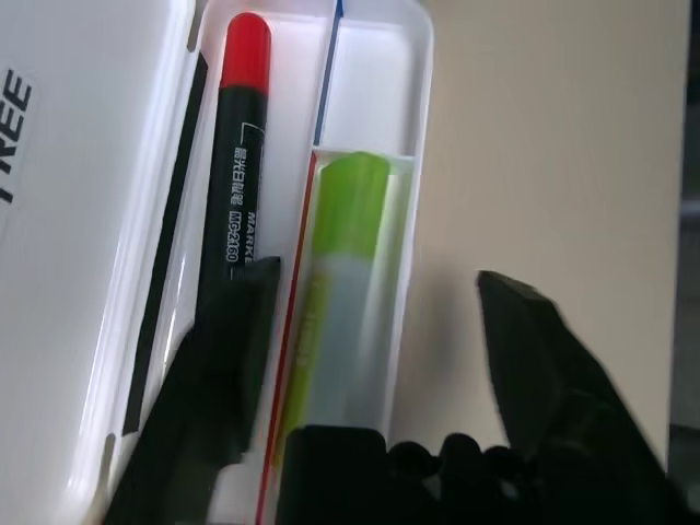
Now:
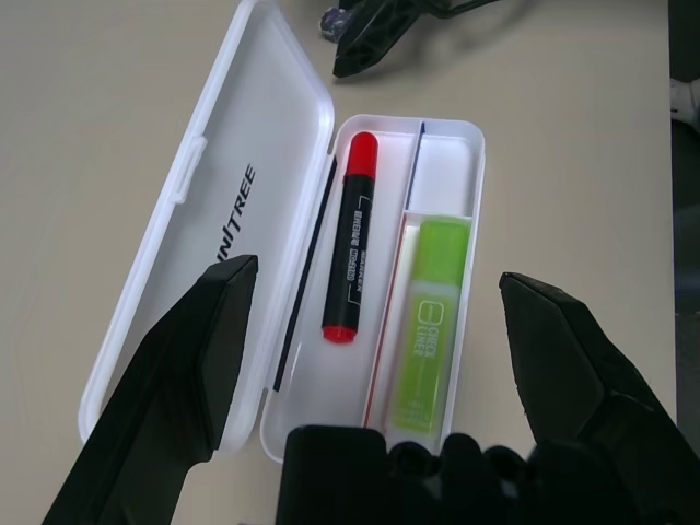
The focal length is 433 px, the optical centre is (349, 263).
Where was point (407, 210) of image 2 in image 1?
[317, 146]
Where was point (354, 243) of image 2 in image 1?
[236, 201]
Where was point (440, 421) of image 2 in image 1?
hidden
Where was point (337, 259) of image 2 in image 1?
[212, 227]
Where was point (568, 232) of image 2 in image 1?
[547, 176]
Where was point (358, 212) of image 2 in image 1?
[240, 150]
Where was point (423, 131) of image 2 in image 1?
[341, 14]
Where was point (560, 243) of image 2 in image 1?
[536, 193]
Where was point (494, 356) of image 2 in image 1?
[445, 360]
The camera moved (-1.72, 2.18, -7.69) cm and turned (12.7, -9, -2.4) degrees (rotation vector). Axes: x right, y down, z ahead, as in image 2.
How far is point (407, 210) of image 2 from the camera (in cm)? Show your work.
Match in image 1: (317, 146)
Lens distortion: small
Corrected for the turn = (317, 146) rotated by (-12.7, 9, 2.4) degrees = (388, 245)
Parallax in y = 245 - 210 = 35 px
Pixels from centre = 245 - 263 = -18 px
Depth = (focal length · move down - pixels from centre · move ahead) / parallax = (433 · 2.18 - (-18) · (-7.69)) / 35 = (943.94 - 138.42) / 35 = 805.52 / 35 = 23.0 cm
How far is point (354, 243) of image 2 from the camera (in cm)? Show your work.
Match in image 1: (236, 201)
Lens distortion: small
Corrected for the turn = (236, 201) rotated by (-12.7, 9, 2.4) degrees = (308, 295)
Parallax in y = 295 - 243 = 52 px
Pixels from centre = 295 - 263 = 32 px
Depth = (focal length · move down - pixels from centre · move ahead) / parallax = (433 · 2.18 - 32 · (-7.69)) / 52 = (943.94 - (-246.08)) / 52 = 1190.02 / 52 = 22.9 cm
